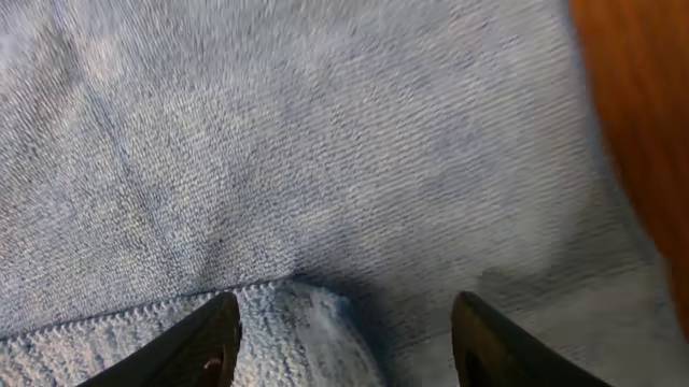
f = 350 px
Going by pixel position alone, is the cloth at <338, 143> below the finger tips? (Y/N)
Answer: N
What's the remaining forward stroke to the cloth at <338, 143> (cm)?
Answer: about 3.9 centimetres
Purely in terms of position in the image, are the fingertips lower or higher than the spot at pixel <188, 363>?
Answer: higher
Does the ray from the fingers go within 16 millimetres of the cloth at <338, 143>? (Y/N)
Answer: N
